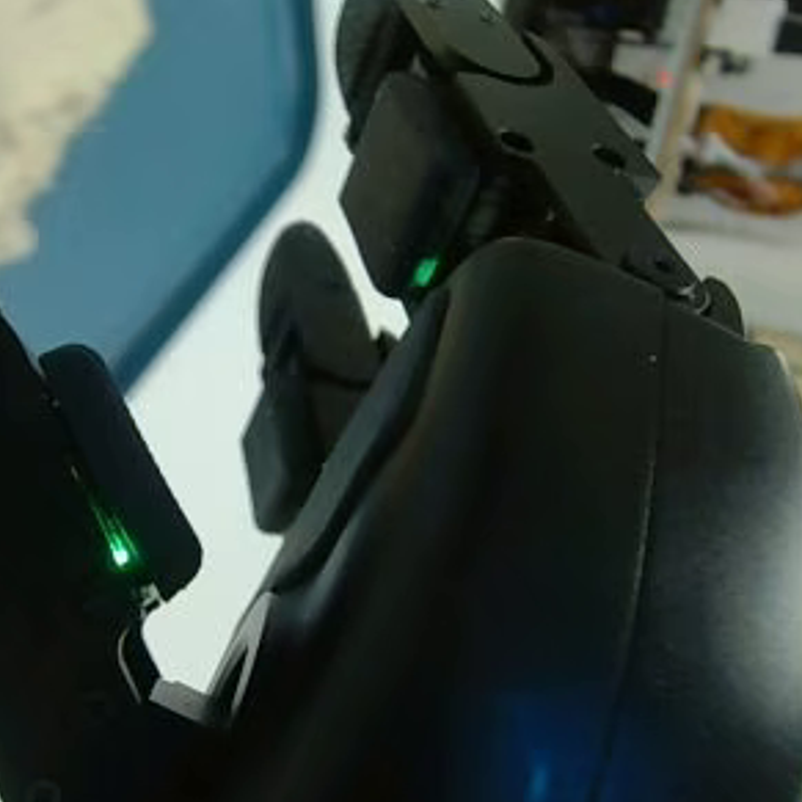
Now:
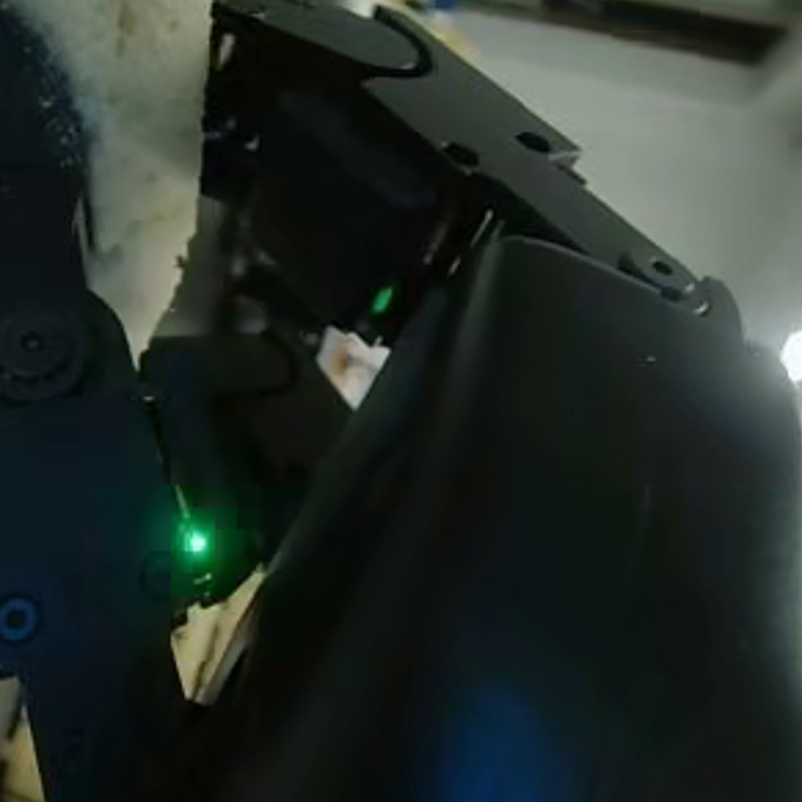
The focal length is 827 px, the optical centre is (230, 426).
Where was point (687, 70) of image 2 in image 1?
out of view
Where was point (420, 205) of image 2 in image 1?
on the gripper
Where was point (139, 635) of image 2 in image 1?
on the gripper
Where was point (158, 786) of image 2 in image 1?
on the gripper
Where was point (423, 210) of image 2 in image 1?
on the gripper
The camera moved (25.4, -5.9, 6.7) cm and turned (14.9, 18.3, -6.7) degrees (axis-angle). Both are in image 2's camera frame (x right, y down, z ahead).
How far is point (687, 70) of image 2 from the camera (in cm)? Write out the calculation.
Same point in image 1: out of view, so can't triangulate
Depth ≈ 491.9 cm
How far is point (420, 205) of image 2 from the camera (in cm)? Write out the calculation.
Same point in image 1: it moves with the camera, so can't triangulate
Depth ≈ 9.4 cm
